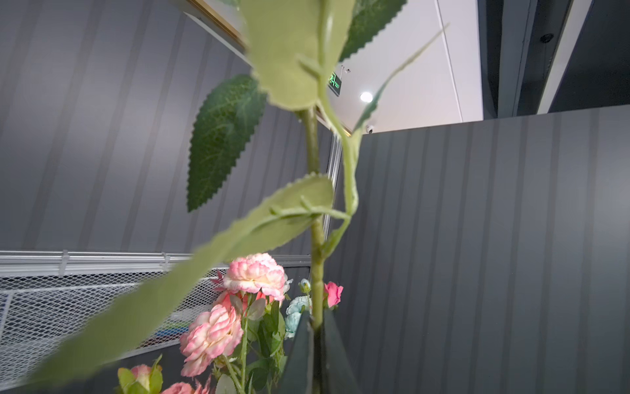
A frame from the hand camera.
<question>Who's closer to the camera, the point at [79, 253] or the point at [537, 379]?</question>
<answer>Between the point at [79, 253] and the point at [537, 379], the lens is nearest to the point at [79, 253].</answer>
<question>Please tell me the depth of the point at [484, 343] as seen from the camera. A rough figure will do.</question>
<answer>Looking through the camera, the point at [484, 343] is about 54cm away.</answer>
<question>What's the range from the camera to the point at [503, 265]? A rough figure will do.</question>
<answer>The picture puts the point at [503, 265] at a depth of 54cm.</answer>
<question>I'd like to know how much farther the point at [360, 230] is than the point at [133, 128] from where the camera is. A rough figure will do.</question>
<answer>Behind the point at [133, 128], at a greater camera distance, sits the point at [360, 230], by 38cm.</answer>
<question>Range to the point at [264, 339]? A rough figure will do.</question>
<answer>Relative to the camera, the point at [264, 339] sits at a depth of 39cm.</answer>
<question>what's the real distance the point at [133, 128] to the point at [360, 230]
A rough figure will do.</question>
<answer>The straight-line distance between the point at [133, 128] and the point at [360, 230] is 67cm.</answer>
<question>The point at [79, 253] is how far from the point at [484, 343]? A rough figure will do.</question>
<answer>The distance from the point at [484, 343] to the point at [79, 253] is 86cm.</answer>
